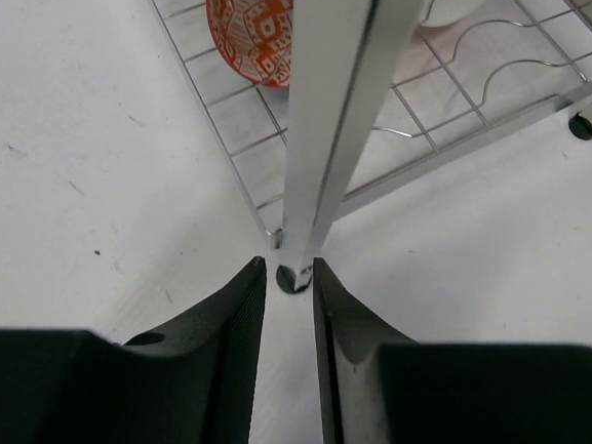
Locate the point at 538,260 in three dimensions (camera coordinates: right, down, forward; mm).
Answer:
(171, 27, 278)

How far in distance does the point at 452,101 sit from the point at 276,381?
247 millimetres

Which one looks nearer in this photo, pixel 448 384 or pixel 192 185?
pixel 448 384

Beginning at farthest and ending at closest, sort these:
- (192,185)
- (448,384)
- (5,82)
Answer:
(5,82)
(192,185)
(448,384)

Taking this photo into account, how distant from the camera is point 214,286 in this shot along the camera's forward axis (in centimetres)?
26.6

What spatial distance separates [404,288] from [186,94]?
0.709 feet

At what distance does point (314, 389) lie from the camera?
0.249m

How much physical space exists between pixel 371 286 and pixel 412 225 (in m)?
0.054

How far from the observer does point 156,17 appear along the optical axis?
33.0 centimetres

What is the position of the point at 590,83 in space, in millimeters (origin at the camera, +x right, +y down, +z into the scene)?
(188, -89, 249)

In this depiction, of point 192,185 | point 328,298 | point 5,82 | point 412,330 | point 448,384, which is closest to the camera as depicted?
point 448,384

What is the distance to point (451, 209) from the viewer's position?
0.942 ft

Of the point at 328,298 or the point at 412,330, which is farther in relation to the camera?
the point at 412,330

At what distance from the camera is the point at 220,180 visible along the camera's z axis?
0.946 feet

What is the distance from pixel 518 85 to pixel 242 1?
9.03 inches

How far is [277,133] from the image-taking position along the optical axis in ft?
0.978

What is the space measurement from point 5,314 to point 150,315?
3.58 inches

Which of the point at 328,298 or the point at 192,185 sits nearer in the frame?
the point at 328,298

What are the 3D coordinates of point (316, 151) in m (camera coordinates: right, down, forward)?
(0.005, -0.016, 0.092)

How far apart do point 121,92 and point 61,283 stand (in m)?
0.148

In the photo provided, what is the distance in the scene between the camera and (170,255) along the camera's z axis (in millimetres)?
271

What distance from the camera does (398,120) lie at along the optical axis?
1.007ft

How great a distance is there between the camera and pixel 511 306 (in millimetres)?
268
